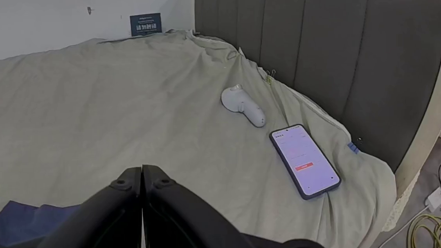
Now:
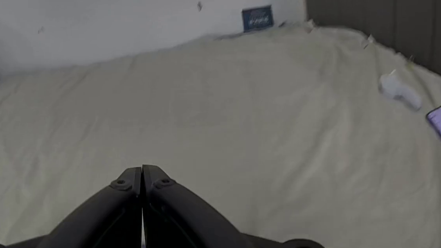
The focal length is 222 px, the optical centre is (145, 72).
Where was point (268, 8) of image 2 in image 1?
[157, 15]
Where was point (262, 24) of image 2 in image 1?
[150, 30]
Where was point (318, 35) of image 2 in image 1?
[190, 44]
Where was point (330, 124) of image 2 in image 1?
[145, 133]
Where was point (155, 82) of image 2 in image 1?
[24, 84]
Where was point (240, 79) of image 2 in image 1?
[90, 85]
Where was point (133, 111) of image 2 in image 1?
out of view
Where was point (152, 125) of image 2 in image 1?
[3, 122]
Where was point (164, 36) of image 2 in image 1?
[55, 38]
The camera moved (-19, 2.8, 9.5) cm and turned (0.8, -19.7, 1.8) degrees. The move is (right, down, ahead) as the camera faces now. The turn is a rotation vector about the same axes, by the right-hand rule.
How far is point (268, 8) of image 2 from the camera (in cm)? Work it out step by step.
In image 1: (157, 15)
Lens distortion: too large to triangulate
Depth ≈ 105.8 cm
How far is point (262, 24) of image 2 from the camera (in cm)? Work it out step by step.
In image 1: (150, 30)
Lens distortion: too large to triangulate
Depth ≈ 108.9 cm
